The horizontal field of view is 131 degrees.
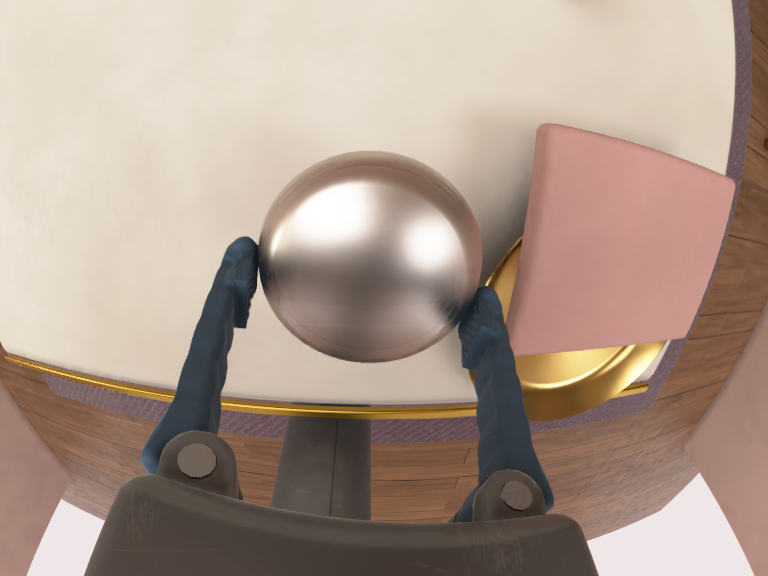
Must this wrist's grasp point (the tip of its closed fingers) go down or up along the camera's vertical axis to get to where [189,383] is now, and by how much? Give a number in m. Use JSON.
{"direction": "down", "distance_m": 0.026}

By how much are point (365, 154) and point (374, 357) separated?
0.10m

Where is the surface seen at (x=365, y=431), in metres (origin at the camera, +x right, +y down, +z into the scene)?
(-0.031, 0.237, 0.521)

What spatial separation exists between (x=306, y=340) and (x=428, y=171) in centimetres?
10.5

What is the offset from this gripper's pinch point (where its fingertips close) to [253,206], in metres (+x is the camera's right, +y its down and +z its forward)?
(-0.114, -0.078, 0.121)

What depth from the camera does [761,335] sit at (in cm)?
98.5

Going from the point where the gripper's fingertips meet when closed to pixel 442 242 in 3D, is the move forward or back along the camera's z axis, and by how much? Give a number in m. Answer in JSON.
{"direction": "back", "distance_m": 0.030}

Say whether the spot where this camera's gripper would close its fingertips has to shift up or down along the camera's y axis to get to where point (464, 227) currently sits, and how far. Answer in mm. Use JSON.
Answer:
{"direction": "up", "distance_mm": 27}

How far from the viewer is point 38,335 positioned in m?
0.37

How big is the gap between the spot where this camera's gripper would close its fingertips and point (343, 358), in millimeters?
41

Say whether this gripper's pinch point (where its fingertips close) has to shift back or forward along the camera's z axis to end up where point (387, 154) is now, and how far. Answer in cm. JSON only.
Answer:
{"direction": "back", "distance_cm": 3.6}

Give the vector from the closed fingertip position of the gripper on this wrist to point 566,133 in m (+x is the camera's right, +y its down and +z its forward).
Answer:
(0.137, -0.107, 0.016)

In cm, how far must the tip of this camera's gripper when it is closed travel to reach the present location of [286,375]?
26.9

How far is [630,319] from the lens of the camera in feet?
0.88

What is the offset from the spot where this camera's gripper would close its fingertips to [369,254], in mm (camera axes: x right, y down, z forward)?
(4, -15, -28)

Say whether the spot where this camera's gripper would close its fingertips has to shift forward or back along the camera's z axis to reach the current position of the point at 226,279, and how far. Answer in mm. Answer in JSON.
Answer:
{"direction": "back", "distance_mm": 47}

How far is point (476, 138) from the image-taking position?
27.4cm

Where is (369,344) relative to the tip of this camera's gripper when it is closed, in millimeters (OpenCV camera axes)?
(3, 29, -5)

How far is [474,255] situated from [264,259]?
0.10m

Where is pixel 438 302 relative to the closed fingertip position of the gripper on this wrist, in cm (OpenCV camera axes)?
(3.7, 0.7, -1.5)
